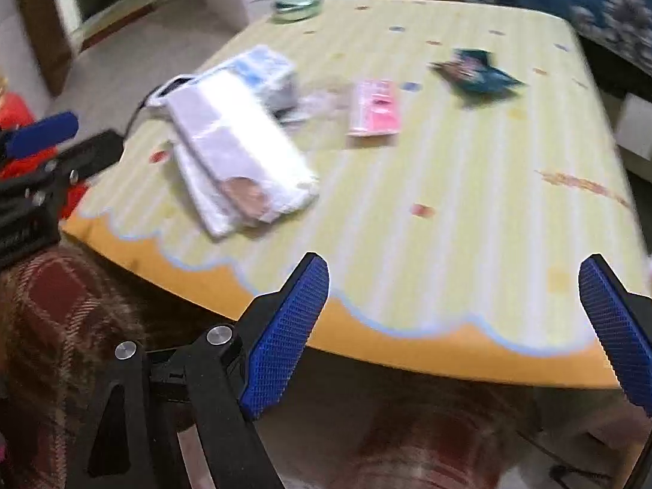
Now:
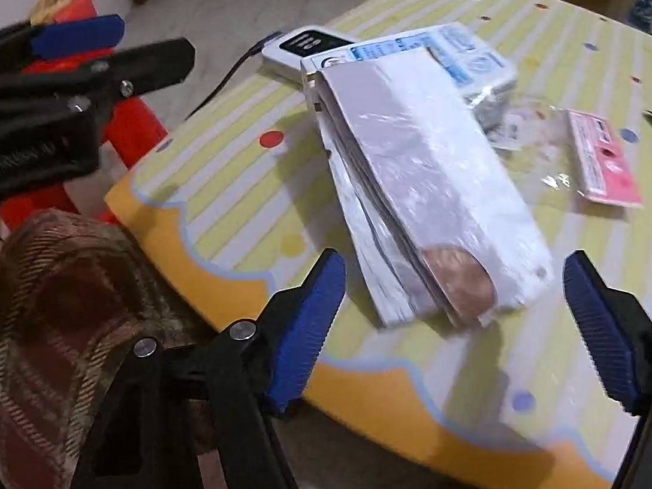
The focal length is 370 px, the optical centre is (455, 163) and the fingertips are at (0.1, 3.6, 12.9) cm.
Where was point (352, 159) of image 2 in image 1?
[187, 145]
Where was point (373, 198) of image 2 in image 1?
[198, 163]
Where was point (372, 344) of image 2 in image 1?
[210, 252]
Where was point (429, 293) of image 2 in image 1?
[233, 209]
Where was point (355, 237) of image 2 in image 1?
[191, 188]
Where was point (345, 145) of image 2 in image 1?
[183, 139]
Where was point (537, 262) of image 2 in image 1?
[300, 179]
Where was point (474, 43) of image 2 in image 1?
[269, 54]
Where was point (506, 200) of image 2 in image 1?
[278, 145]
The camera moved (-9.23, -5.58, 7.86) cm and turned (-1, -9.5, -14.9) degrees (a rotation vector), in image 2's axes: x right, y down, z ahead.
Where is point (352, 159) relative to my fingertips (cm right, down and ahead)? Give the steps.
In image 1: (187, 145)
Lens distortion: too large to triangulate
Depth by eye ~ 14.3 cm
Right of the camera = (x - centre x) * depth / focal length = (352 - 455) * 14.3 / 370 = -4.0 cm
Down from the camera = (y - centre y) * depth / focal length = (159 - 163) * 14.3 / 370 = -0.2 cm
From the fingertips = (right, down, depth) - fingertips = (-4.0, -0.2, 14.3) - (0.1, 3.6, 12.9) = (-4.1, -3.8, 1.4) cm
Between the fingers? no
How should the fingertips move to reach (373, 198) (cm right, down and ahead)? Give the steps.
In image 1: (198, 163)
Lens distortion: too large to triangulate
Depth by eye ~ 13.9 cm
Right of the camera = (x - centre x) * depth / focal length = (373 - 455) * 13.9 / 370 = -3.1 cm
Down from the camera = (y - centre y) * depth / focal length = (198 - 163) * 13.9 / 370 = 1.3 cm
From the fingertips = (right, down, depth) - fingertips = (-3.1, 1.3, 13.9) - (0.1, 3.6, 12.9) = (-3.2, -2.3, 1.0) cm
Between the fingers? no
